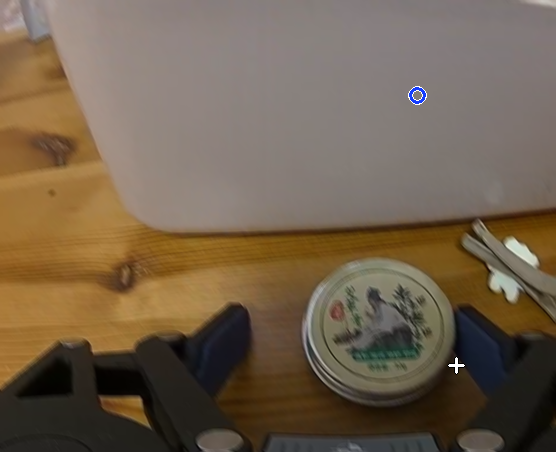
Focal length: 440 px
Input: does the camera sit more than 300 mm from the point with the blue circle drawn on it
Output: no
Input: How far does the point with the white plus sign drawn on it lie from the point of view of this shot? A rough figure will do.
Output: About 151 mm from the camera.
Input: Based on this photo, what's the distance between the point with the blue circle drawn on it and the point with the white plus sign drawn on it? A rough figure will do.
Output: About 100 mm.
